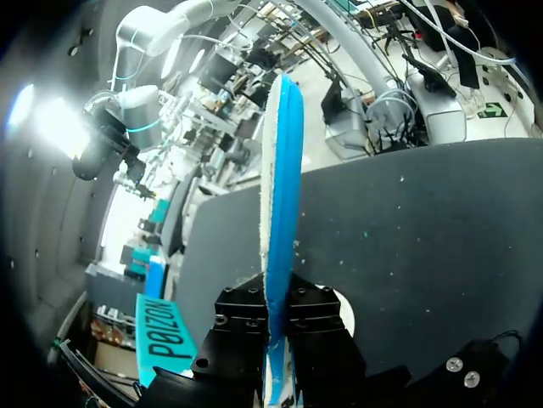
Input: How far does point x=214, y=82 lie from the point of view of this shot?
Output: 168.1 cm
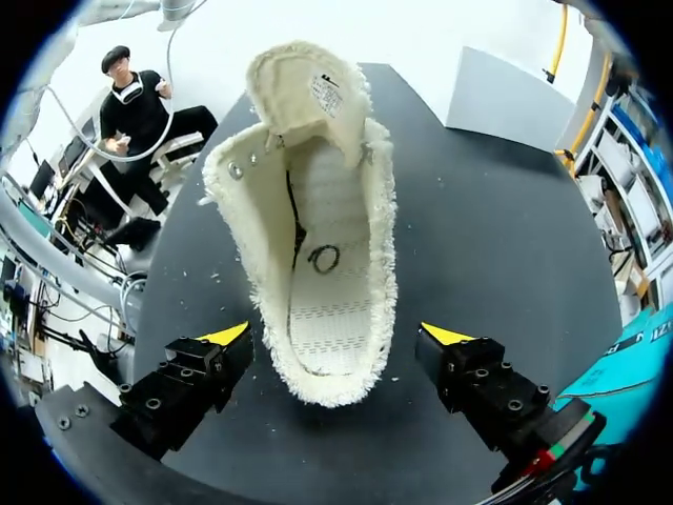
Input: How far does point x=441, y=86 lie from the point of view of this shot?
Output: 24.7 cm
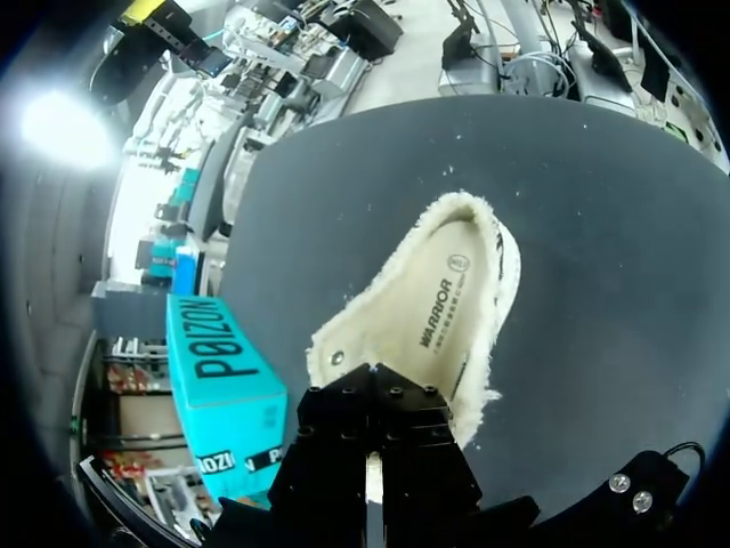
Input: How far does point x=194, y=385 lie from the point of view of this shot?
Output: 23.0 cm
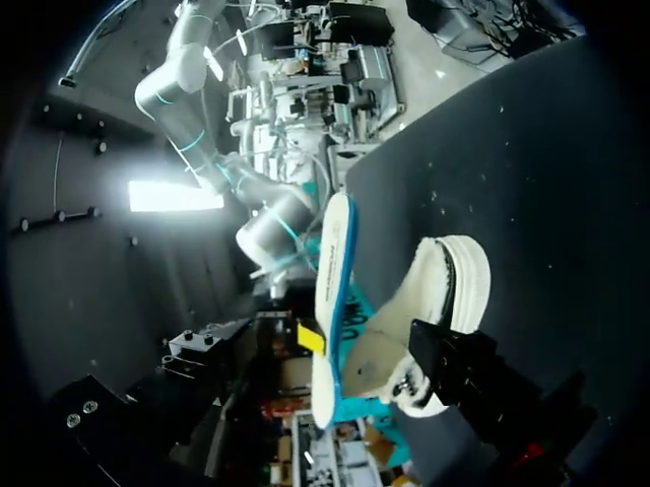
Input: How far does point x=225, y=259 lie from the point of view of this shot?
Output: 417.9 cm
